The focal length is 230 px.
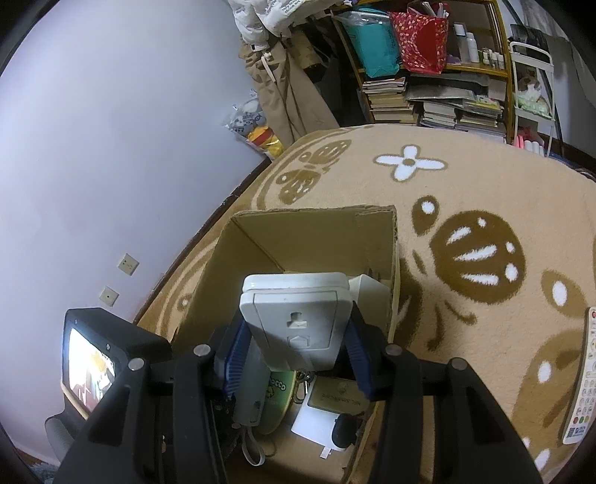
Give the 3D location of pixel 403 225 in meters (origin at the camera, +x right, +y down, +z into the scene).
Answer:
(0.122, -0.026, 0.243)

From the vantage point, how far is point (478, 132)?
2.186 feet

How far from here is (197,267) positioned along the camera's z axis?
382mm

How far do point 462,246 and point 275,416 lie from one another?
0.255 m

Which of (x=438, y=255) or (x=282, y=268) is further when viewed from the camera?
(x=282, y=268)

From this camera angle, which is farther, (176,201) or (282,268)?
(176,201)

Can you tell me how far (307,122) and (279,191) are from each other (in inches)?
30.13

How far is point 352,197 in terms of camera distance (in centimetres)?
30.5

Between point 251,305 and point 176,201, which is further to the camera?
point 176,201

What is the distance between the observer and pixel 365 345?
0.082 meters

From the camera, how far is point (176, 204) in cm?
100.7

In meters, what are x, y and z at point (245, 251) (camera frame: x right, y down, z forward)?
(-0.049, 0.004, 0.216)

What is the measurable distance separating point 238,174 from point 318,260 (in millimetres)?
1102

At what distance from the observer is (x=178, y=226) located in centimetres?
104.7

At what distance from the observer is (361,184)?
0.313 m

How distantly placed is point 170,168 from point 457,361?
3.821 ft

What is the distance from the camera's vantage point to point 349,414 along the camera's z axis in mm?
131

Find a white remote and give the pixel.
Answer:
(583, 387)
